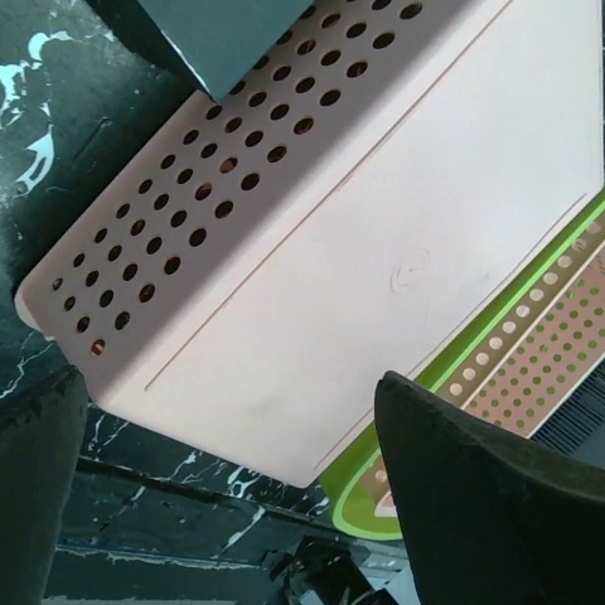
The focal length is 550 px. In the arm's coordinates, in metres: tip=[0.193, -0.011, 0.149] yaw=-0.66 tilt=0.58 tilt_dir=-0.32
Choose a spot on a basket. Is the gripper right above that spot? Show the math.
Basket: at (482, 372)
Going straight down, the gripper lands at: (68, 180)
Gap right in the picture ≈ 0.252 m
Gap up in the picture ≈ -0.187 m
Picture right, in the arm's axes = (cos(yaw), sin(yaw)) = (cos(-0.66), sin(-0.66)) = (0.790, -0.613)
Picture up, in the arm's axes = (-sin(yaw), cos(yaw)) = (0.613, 0.790)
Move = gap right × picture right + gap up × picture up = 0.252 × (0.790, -0.613) + (-0.187) × (0.613, 0.790) = (0.084, -0.302) m
New position = tip + move = (0.193, -0.011) + (0.084, -0.302) = (0.277, -0.313) m
Distance to move = √(0.084² + (-0.302)²) = 0.313 m
Lined up (within 0.02 m)? 0.313 ≥ 0.02, so no
